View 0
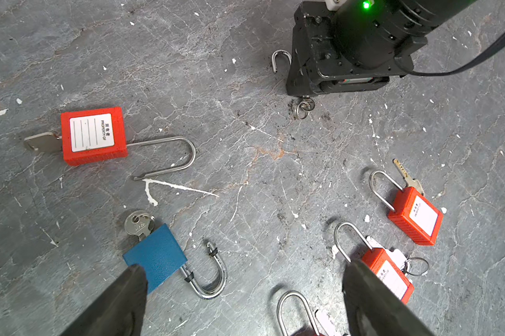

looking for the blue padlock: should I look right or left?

left

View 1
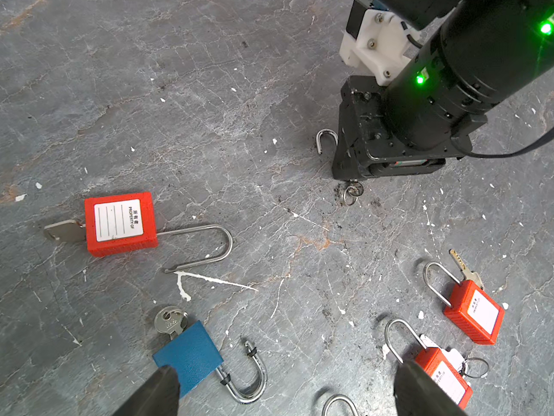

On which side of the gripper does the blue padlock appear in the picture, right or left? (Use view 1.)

left

